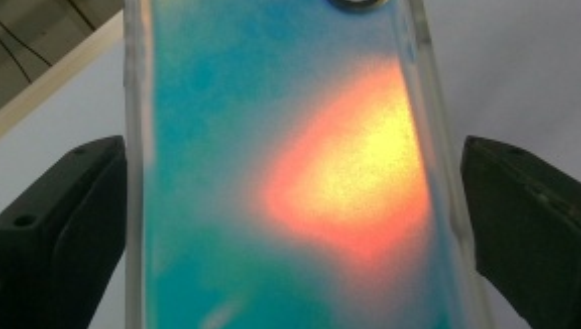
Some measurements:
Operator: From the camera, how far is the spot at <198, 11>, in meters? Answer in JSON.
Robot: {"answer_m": 0.097}
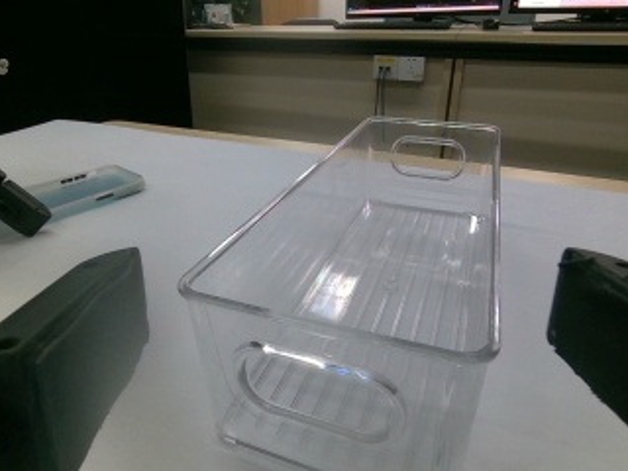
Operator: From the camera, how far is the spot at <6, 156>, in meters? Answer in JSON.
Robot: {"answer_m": 0.510}
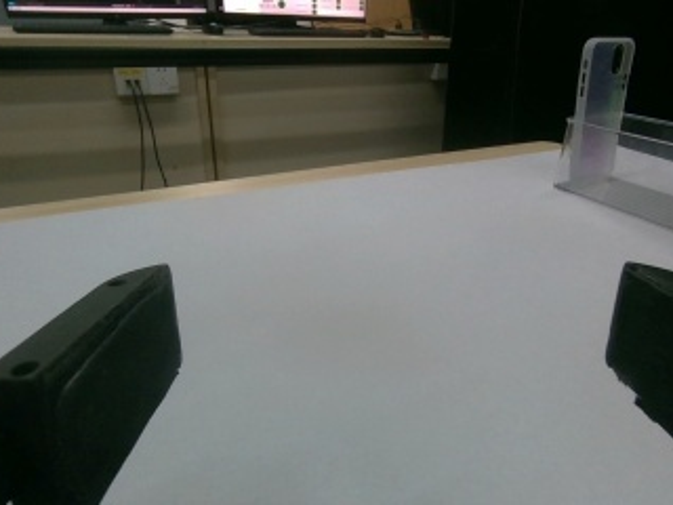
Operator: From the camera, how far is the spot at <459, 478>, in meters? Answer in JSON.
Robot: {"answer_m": 0.183}
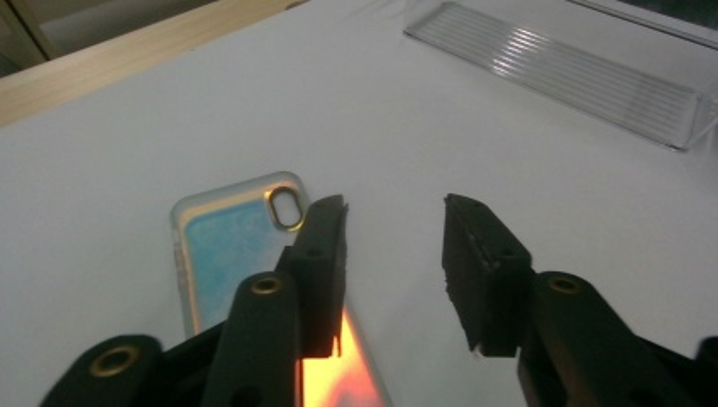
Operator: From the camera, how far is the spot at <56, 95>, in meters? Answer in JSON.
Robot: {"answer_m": 0.300}
